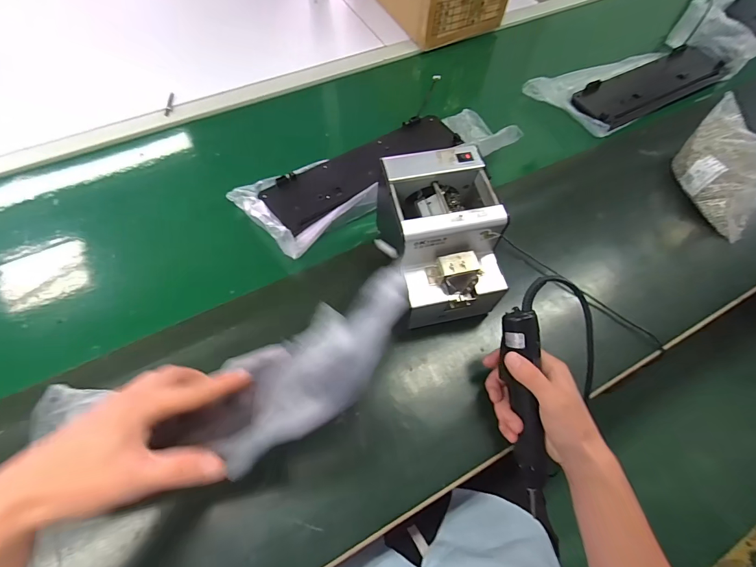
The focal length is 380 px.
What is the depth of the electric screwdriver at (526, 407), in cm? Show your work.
Opposite edges: (518, 308), (531, 512)
Real span across the line of sight: about 22.8 cm
Apparent span = sqrt((531 - 518)^2 + (512 - 308)^2) = 204 px
Depth = focal length * real span / apparent span = 380 * 22.8 / 204 = 42.5 cm
